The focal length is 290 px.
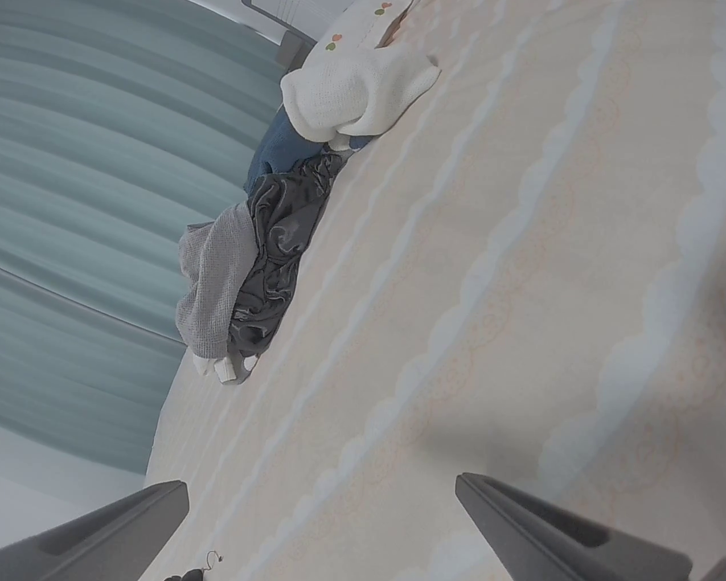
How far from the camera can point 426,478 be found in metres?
0.111

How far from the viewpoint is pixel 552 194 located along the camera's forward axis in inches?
4.93

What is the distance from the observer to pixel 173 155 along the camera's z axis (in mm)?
1210

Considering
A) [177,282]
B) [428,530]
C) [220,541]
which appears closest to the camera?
[428,530]

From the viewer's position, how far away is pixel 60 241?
3.577 ft

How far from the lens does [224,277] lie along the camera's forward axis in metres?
0.318

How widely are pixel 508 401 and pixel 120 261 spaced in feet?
5.916

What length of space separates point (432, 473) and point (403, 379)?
0.050m

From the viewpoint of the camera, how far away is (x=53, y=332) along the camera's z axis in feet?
3.968

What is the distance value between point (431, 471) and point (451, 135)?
0.219 m

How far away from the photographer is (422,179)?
219 mm

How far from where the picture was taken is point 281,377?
0.265 metres

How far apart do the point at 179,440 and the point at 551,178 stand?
809mm

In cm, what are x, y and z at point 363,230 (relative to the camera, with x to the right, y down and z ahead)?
(0.1, -5.3, 26.2)

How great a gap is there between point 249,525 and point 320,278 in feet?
0.787

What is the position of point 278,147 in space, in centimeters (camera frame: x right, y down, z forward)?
(-9.9, -17.8, 34.3)

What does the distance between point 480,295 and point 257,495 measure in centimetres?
23.1

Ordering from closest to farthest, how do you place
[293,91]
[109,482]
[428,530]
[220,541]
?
[428,530]
[220,541]
[293,91]
[109,482]

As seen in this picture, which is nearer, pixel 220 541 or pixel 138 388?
pixel 220 541

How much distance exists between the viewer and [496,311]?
0.126 meters

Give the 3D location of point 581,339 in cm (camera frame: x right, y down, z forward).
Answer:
(7.7, 1.4, 9.2)

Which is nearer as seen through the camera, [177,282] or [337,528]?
[337,528]

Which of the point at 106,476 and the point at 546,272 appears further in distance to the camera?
the point at 106,476
